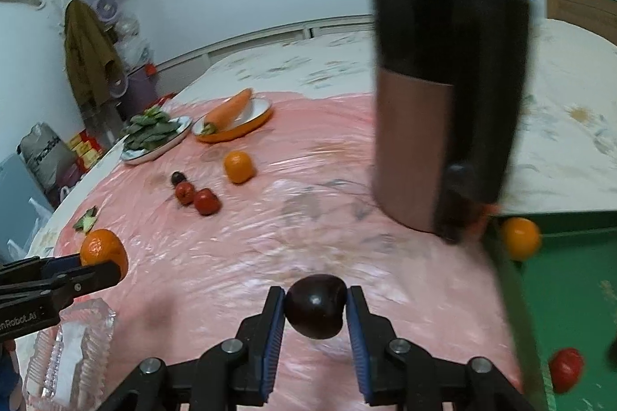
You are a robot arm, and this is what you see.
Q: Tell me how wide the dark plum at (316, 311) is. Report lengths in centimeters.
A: Just about 2.5 cm.
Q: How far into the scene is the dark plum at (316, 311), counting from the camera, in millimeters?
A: The camera is 105 mm from the dark plum at (316, 311).
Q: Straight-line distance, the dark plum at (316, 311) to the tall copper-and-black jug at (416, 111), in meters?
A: ~0.174 m
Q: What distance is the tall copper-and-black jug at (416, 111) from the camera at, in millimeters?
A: The tall copper-and-black jug at (416, 111) sits about 196 mm away.
